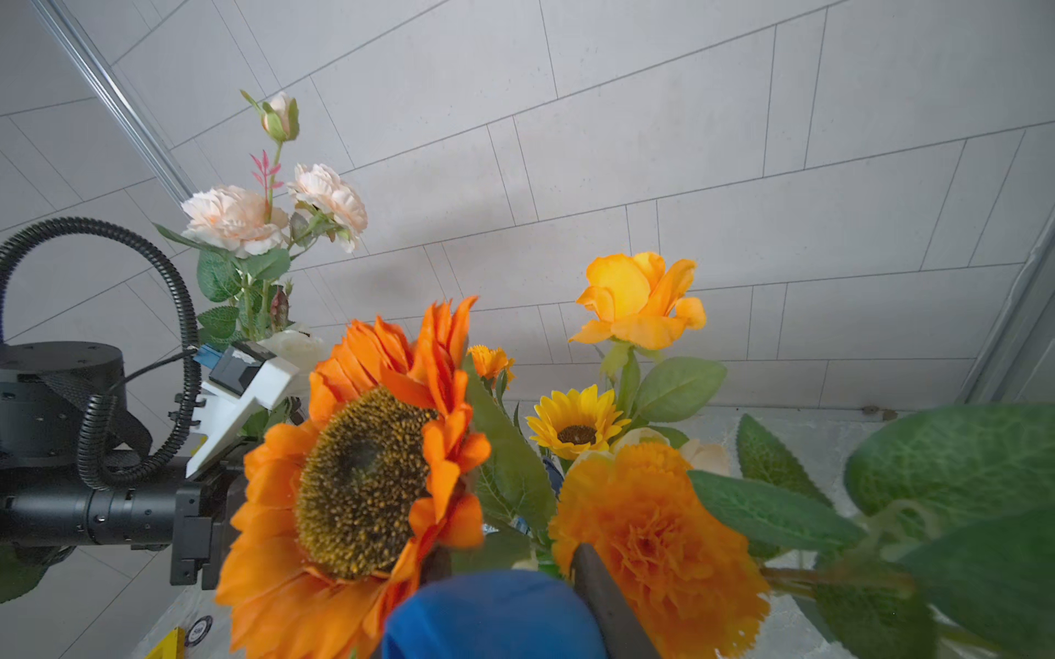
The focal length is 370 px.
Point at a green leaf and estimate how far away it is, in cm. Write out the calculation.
Pixel: (683, 380)
Opposite edges: (678, 420), (681, 357)
Span in pixels = √((681 - 678)² + (420 - 357)²) = 63 px
Real span ≈ 3.9 cm
Distance from the camera = focal length × real span / span in pixels = 370 × 3.9 / 63 = 22.9 cm
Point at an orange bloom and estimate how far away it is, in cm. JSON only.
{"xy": [302, 554], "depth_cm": 11.2}
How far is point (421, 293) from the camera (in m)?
0.701
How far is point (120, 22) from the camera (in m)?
0.565
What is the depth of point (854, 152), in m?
0.379
